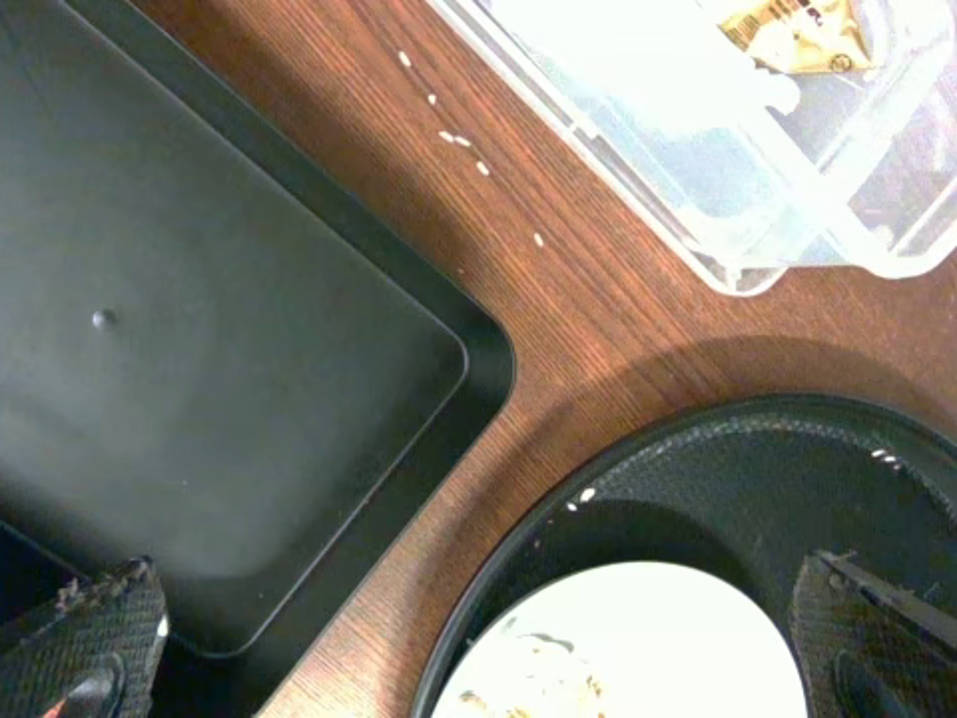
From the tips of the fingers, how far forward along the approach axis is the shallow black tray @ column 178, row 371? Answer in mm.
About 155 millimetres.
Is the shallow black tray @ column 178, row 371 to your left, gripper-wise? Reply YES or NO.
YES.
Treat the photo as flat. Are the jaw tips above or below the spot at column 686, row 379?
In the photo, the jaw tips are below the spot at column 686, row 379.
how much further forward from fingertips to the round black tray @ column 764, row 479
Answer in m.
About 0.188 metres, forward only.
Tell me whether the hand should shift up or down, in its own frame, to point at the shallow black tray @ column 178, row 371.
Shift down.
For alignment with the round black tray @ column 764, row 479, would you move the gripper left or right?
That's right.
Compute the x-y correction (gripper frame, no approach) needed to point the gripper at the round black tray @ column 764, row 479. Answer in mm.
It's 137 millimetres to the right and 119 millimetres down in the gripper's frame.
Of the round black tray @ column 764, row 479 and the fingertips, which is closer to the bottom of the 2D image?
The fingertips are closer to the bottom edge than the round black tray @ column 764, row 479.
